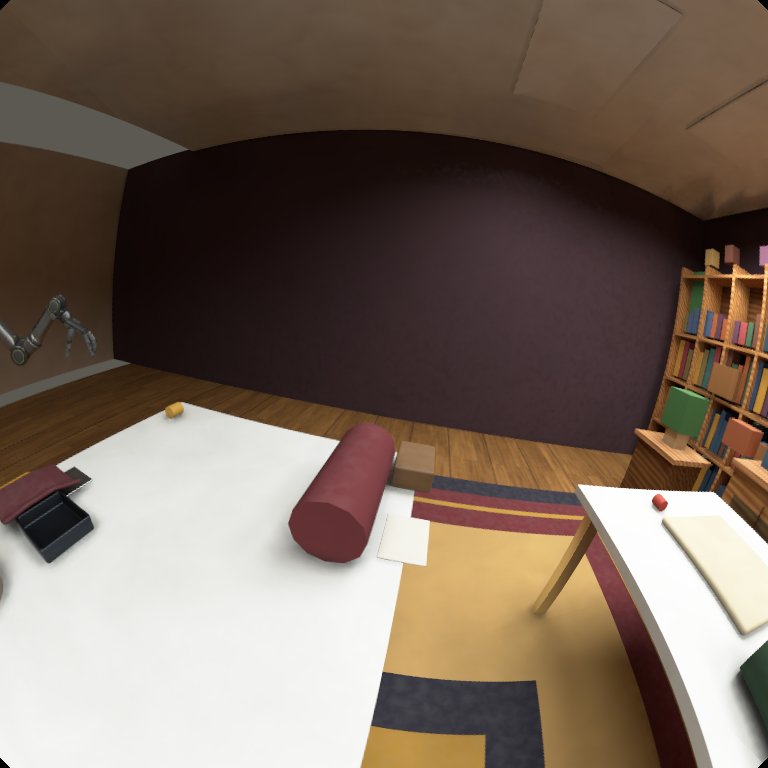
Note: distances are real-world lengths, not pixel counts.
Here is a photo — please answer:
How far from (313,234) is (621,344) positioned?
362.2 cm

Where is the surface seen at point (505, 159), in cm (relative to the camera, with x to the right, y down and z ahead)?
(127.1, -234.9, 264.5)

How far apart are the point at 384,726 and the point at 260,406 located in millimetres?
3154

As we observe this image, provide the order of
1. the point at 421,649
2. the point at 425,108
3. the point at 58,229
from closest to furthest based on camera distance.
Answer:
the point at 421,649
the point at 425,108
the point at 58,229

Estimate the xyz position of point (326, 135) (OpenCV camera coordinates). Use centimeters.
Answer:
(-64.8, -280.2, 285.2)

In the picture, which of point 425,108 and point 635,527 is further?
point 425,108

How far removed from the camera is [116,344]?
4.066 metres

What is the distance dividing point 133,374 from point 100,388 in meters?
0.697

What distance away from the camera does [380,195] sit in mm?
2970

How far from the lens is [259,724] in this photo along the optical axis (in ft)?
0.862

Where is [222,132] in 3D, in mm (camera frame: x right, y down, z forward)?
(-1925, -2997, 2683)

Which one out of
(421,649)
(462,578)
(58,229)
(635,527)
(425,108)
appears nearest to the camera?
(635,527)

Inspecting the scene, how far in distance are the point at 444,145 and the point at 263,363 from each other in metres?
3.210

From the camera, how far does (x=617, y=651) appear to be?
0.853 metres

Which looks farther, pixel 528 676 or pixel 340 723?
pixel 528 676

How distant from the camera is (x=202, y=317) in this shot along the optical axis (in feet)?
11.983

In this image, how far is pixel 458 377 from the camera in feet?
10.926

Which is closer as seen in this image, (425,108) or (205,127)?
(425,108)

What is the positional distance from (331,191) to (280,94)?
1.233m

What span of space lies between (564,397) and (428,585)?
267.2 cm

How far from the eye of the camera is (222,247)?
132.91 inches

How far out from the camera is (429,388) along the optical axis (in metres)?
3.411

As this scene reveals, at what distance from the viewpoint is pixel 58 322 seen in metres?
2.898
